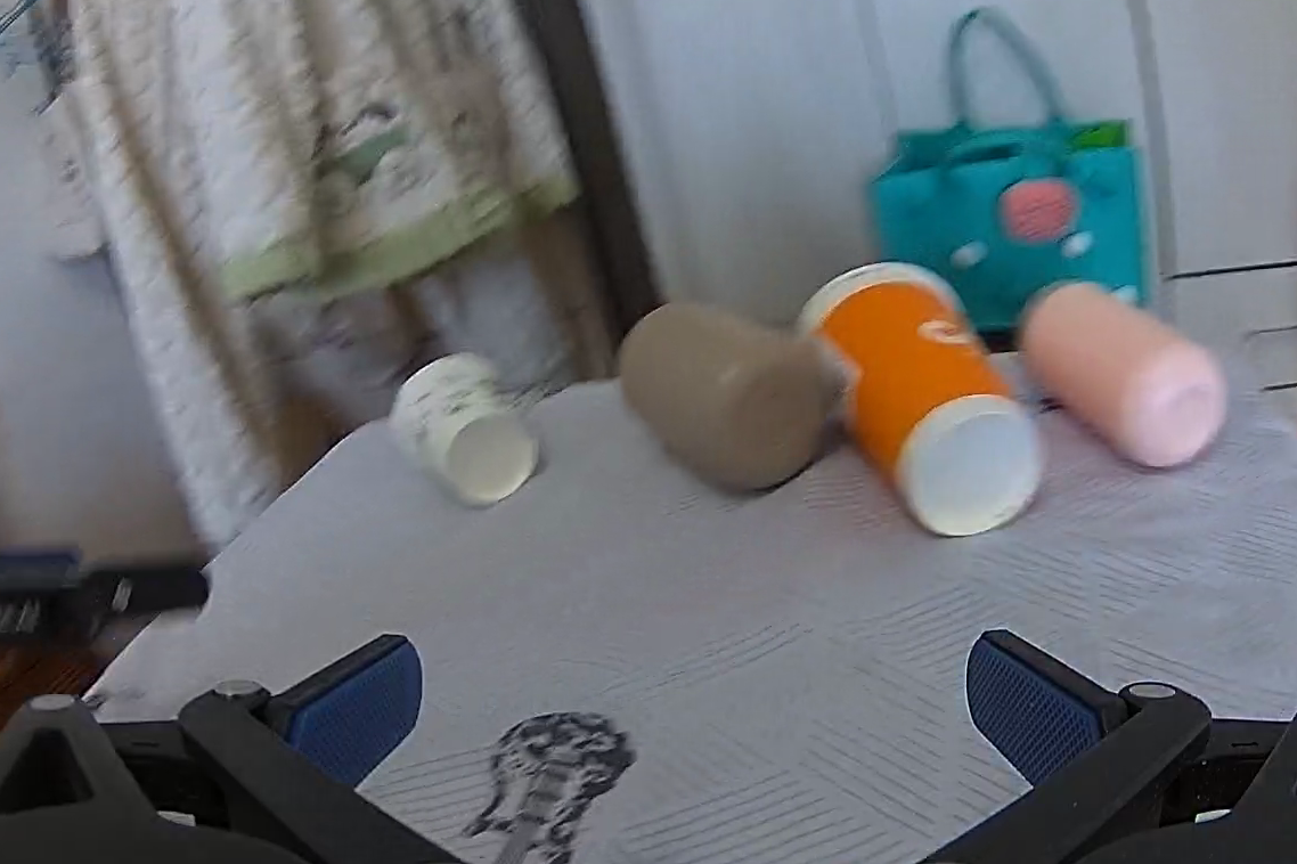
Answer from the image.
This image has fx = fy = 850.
- After the wrist spins the camera half a turn around its viewing axis, where would the white paper cup seen at (455, 423) be relative to the orange cup seen at (930, 408): right or left?
= right
- If the image were flipped horizontally, which would be further left, the orange cup seen at (930, 408) or the white paper cup seen at (455, 423)?
= the orange cup
